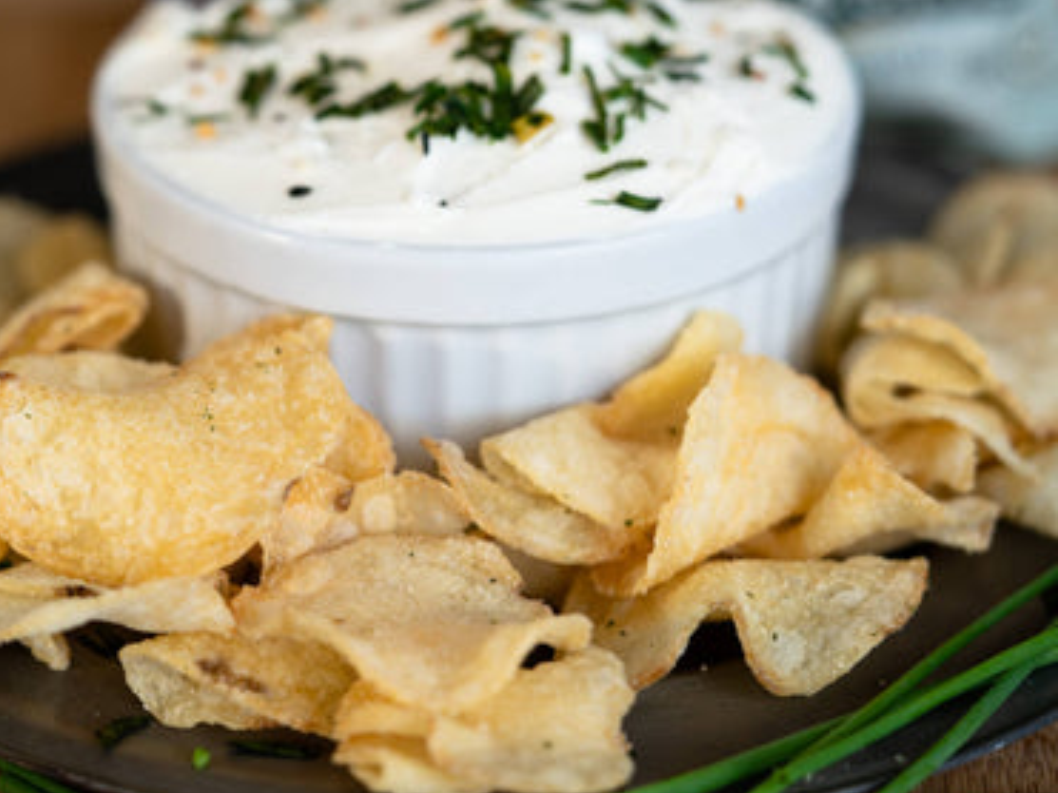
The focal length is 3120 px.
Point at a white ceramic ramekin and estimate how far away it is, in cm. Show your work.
Pixel: (483, 298)
Edge pixels: (118, 258), (825, 286)
Size in pixels = √((825 - 118)² + (286 - 258)²) = 708 px
True size ≈ 8.6 cm
Depth = focal length × true size / size in pixels = 3120 × 8.6 / 708 = 37.9 cm
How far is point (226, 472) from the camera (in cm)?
35.4
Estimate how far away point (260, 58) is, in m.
0.409
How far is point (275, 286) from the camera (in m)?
0.377
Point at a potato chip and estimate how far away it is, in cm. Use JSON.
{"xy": [155, 454], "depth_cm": 35.5}
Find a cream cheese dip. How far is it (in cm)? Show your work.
Pixel: (477, 98)
Edge pixels: (101, 98), (854, 92)
Size in pixels = √((854 - 101)² + (98 - 92)²) = 753 px
True size ≈ 9.5 cm
Depth = focal length × true size / size in pixels = 3120 × 9.5 / 753 = 39.4 cm
